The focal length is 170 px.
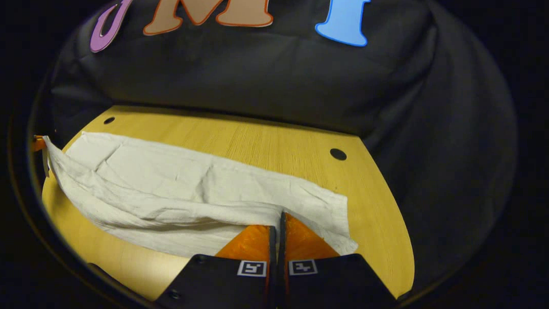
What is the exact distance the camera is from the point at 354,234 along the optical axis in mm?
250

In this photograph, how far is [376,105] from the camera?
46.0 centimetres

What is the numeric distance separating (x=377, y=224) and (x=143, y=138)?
0.614 metres

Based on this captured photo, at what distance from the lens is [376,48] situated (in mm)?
307

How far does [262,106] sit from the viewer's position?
0.451 m

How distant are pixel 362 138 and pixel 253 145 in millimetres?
431

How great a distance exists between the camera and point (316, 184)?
344mm

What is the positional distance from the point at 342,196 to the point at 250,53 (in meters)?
0.428

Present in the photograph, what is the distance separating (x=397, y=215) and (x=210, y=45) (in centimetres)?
66.5

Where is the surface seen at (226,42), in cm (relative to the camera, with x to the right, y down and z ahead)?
(-11.6, -30.2, 29.4)

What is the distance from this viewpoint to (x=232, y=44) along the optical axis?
0.302m

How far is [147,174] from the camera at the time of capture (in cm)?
25.7

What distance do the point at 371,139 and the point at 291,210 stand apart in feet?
1.653

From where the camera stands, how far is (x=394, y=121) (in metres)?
0.502

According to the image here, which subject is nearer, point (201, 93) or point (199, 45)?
point (199, 45)

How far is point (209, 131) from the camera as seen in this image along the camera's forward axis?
16.64 inches

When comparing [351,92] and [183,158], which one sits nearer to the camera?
[183,158]

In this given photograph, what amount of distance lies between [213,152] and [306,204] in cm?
23.5

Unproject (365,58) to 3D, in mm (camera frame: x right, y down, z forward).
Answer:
(262, -306, 339)

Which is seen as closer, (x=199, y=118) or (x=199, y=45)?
(x=199, y=45)

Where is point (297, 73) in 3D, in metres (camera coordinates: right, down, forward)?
(0.060, -0.239, 0.379)
